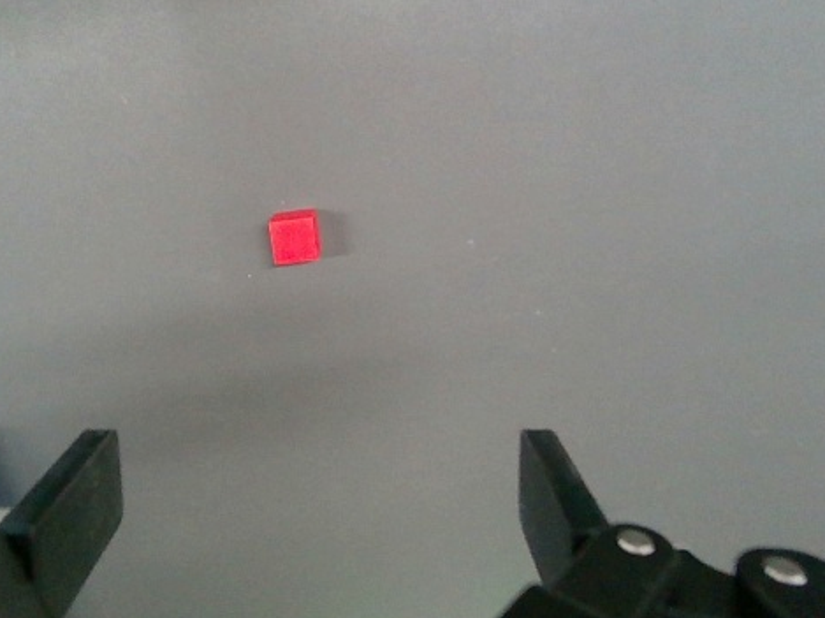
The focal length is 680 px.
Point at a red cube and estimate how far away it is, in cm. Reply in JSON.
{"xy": [294, 229], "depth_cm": 56.5}
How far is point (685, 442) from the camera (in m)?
0.617
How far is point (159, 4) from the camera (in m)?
0.542
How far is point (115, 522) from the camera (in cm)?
14.8
